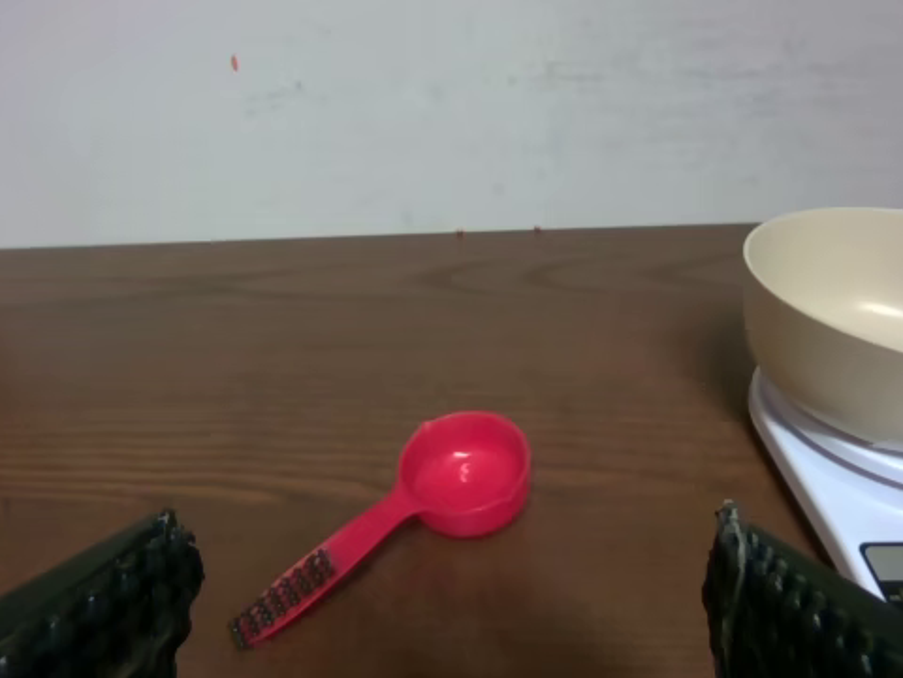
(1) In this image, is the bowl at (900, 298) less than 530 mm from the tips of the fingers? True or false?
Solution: True.
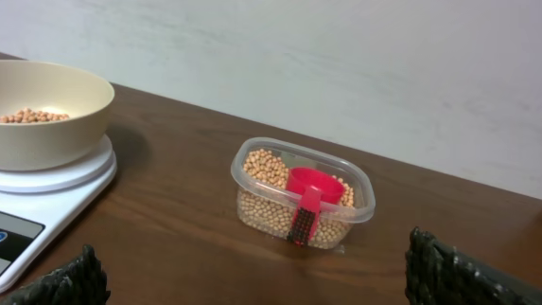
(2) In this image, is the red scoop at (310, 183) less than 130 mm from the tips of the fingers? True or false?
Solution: False.
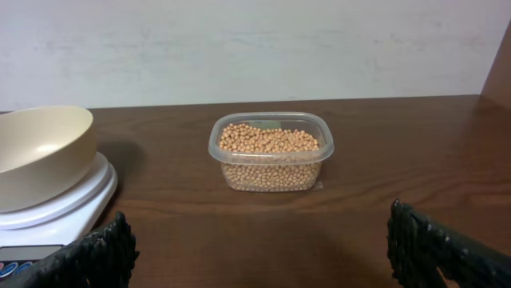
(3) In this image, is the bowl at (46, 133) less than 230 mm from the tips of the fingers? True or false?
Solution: False.
